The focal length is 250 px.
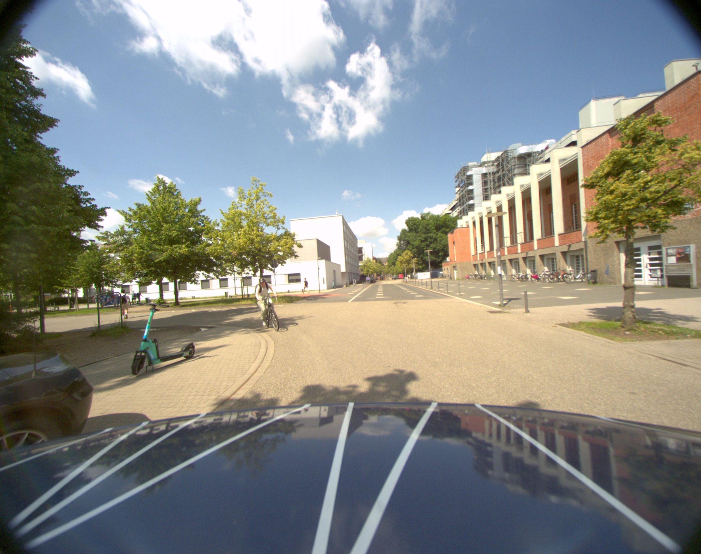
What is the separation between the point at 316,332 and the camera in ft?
25.1

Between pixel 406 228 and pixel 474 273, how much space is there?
39.8 meters

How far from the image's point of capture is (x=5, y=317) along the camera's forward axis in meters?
6.04

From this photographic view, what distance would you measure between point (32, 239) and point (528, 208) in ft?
125

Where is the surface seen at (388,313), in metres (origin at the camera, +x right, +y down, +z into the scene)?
(1.54, 1.43, 10.42)

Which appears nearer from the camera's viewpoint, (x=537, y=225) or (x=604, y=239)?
(x=604, y=239)

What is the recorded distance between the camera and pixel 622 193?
16.4ft

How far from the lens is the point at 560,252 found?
21423 mm

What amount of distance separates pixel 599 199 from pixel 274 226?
1597 centimetres

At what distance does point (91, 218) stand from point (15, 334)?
15.0 feet

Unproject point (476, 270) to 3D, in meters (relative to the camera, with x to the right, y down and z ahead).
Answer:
(21.10, -1.63, 41.80)

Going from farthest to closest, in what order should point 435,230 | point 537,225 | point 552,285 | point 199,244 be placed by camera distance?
point 435,230
point 537,225
point 199,244
point 552,285

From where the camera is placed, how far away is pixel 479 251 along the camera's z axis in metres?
38.9

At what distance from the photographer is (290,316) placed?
452 inches

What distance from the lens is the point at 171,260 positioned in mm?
16996

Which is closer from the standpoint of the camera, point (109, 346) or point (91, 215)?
point (109, 346)

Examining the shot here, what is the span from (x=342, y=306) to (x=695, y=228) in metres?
16.0

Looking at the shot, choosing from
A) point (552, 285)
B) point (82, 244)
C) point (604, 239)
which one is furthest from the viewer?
point (552, 285)

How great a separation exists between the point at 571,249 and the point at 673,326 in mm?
18044

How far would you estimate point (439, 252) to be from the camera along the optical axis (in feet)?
226

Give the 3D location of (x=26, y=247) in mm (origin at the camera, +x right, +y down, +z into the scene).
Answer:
(-8126, -812, 6148)

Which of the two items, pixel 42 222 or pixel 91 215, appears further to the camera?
pixel 91 215

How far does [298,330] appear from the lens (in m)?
8.04
